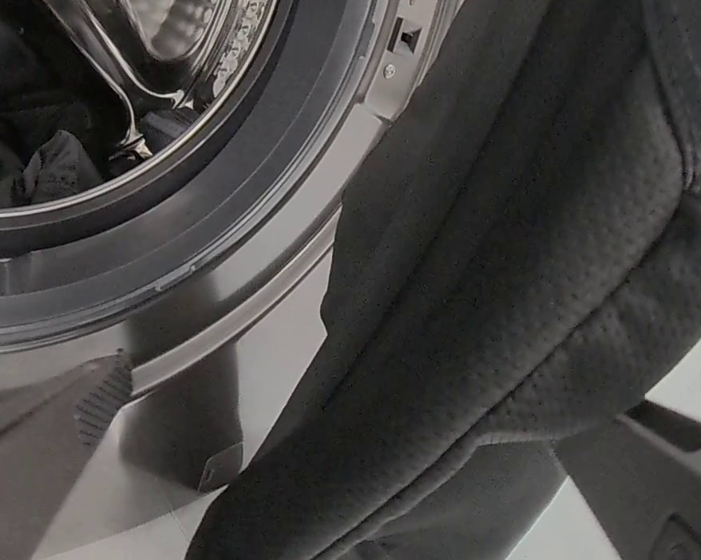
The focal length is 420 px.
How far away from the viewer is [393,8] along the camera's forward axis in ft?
0.63

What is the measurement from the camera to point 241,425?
29.5 centimetres

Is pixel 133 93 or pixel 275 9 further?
pixel 133 93

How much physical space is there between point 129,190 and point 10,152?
161 millimetres

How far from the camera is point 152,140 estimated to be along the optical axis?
15.08 inches

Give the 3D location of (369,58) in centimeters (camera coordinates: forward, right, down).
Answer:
(20.0, 1.2, -11.7)

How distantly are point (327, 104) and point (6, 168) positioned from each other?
0.22 meters

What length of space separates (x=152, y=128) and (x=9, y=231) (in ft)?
0.76

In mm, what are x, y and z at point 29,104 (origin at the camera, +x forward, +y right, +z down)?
(312, -319, -153)

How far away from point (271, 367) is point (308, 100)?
17.4 cm

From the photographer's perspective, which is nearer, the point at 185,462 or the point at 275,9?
the point at 275,9

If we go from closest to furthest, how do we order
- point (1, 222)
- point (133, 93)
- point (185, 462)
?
point (1, 222) → point (185, 462) → point (133, 93)

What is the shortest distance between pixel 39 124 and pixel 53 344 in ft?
0.89

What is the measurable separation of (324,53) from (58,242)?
18.0 cm

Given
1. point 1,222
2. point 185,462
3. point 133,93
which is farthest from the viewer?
point 133,93

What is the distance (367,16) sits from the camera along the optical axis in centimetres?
17.7

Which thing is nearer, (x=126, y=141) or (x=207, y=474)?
(x=207, y=474)

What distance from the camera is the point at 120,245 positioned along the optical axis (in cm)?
19.4

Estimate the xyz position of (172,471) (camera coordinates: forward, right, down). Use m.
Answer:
(0.269, -0.116, 0.136)

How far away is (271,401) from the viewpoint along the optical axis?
30.3cm

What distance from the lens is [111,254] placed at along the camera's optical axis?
0.19 metres

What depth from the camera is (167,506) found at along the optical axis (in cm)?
29.4

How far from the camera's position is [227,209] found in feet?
0.65
